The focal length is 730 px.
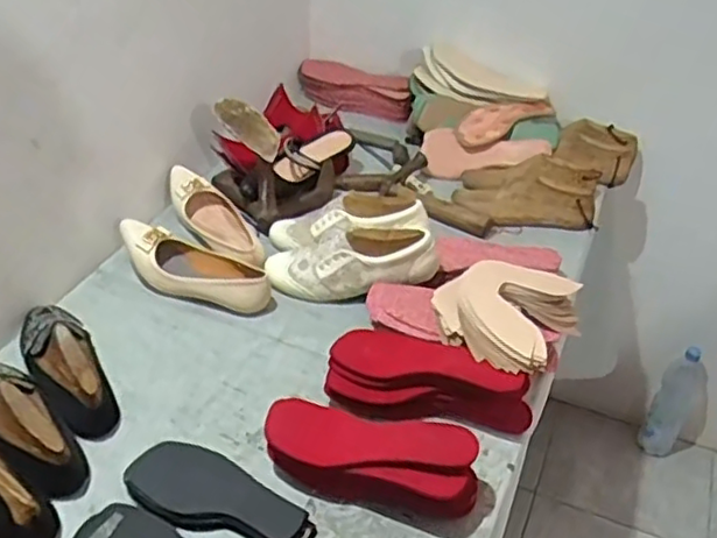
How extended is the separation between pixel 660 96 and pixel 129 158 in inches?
35.74

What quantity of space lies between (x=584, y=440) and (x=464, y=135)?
0.855 metres

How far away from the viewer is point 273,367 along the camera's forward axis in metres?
0.975

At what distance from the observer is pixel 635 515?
1569 millimetres

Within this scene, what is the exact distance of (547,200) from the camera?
1.187 meters

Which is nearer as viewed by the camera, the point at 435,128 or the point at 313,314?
the point at 313,314

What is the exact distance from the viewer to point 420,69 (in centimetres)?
139.2

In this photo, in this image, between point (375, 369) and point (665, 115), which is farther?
point (665, 115)

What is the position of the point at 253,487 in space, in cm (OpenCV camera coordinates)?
(-11.4, 23.9, 80.9)

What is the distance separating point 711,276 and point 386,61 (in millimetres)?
819

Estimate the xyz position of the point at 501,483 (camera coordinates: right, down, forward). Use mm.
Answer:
(166, 249, 833)

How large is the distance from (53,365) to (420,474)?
18.29 inches

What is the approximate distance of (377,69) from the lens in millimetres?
1586

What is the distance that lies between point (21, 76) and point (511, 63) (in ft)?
3.038

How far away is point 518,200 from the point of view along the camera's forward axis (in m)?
1.194

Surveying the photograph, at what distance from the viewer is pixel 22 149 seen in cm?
94.1

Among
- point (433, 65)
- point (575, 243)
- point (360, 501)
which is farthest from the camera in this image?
point (433, 65)

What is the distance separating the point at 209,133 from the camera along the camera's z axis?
1.254m

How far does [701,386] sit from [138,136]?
4.063ft

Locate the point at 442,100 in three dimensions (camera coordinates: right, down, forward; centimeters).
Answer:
(15.2, -30.2, 131.2)

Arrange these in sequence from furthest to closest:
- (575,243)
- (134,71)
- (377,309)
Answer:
1. (575,243)
2. (134,71)
3. (377,309)

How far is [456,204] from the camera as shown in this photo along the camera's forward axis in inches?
47.83

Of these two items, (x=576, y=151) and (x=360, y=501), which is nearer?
(x=360, y=501)
